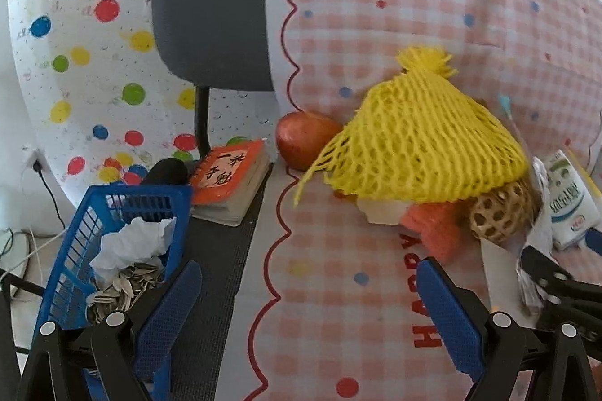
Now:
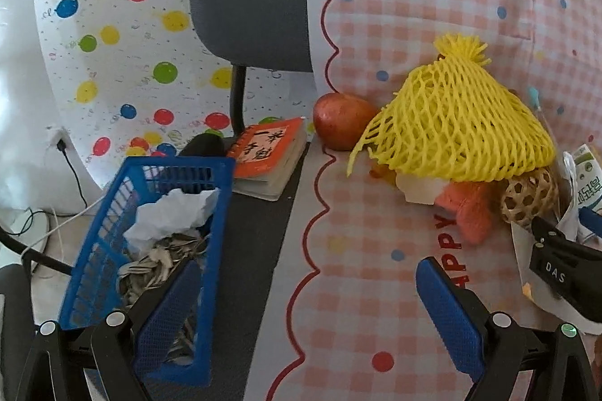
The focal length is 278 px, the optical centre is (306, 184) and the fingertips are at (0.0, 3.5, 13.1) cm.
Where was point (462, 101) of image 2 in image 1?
[423, 117]
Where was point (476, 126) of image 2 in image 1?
[436, 143]
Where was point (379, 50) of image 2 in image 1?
[342, 66]
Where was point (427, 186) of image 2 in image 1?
[389, 207]
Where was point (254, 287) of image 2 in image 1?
[214, 315]
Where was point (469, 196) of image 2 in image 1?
[433, 215]
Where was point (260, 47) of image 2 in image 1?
[220, 68]
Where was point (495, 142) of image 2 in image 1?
[458, 159]
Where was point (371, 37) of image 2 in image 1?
[332, 53]
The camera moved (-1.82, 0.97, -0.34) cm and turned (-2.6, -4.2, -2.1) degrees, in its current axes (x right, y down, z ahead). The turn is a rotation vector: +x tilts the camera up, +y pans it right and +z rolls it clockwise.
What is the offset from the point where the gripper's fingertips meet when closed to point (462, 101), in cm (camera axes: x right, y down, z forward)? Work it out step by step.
Same point in image 1: (423, 117)
Lens distortion: too large to triangulate
Depth ≈ 18.6 cm
Right of the camera ≈ 12.2 cm
Down from the camera ≈ -6.5 cm
Offset = (right, down, depth) − fingertips = (12.2, -6.5, 18.6) − (0.0, 3.5, 13.1) = (12.2, -10.0, 5.5) cm
Between the fingers? no
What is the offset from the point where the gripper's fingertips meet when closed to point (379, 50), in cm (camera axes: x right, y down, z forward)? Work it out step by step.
Same point in image 1: (342, 66)
Lens distortion: too large to triangulate
Depth ≈ 28.0 cm
Right of the camera ≈ 8.3 cm
Down from the camera ≈ -15.2 cm
Offset = (right, down, depth) − fingertips = (8.3, -15.2, 28.0) − (0.0, 3.5, 13.1) = (8.3, -18.7, 14.9) cm
Between the fingers? no
